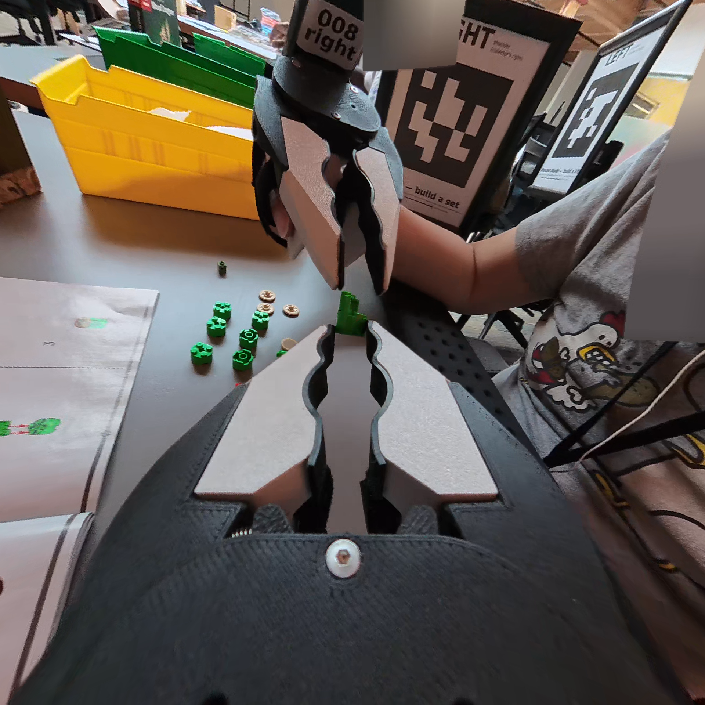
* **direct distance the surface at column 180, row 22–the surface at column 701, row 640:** 214.7 cm
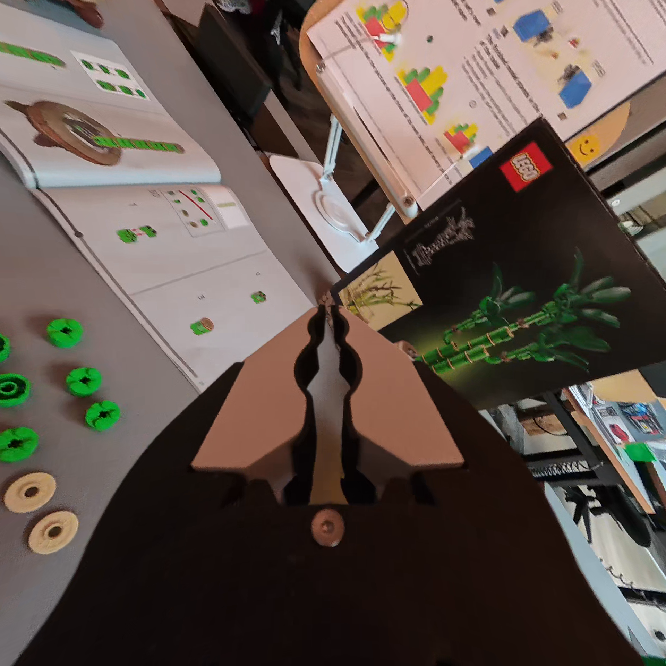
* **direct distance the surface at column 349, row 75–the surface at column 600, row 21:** 24.6 cm
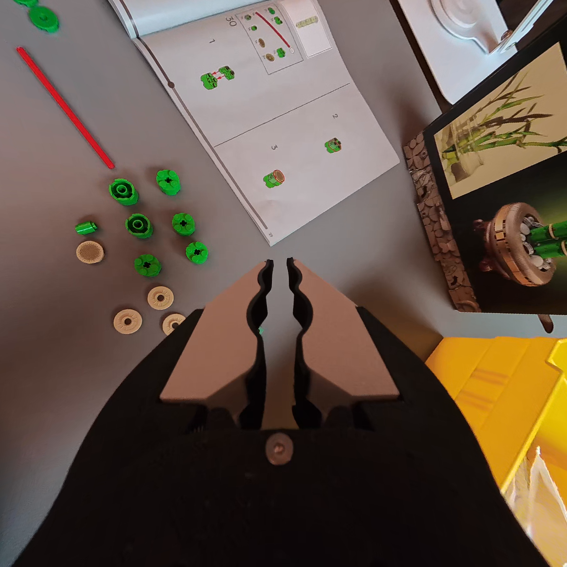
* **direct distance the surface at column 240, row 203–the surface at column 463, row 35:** 35.4 cm
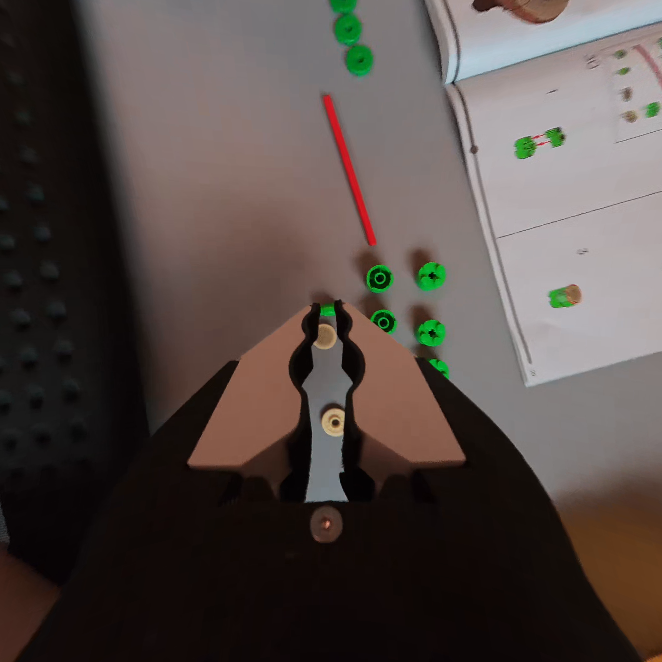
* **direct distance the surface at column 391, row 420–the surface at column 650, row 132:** 24.9 cm
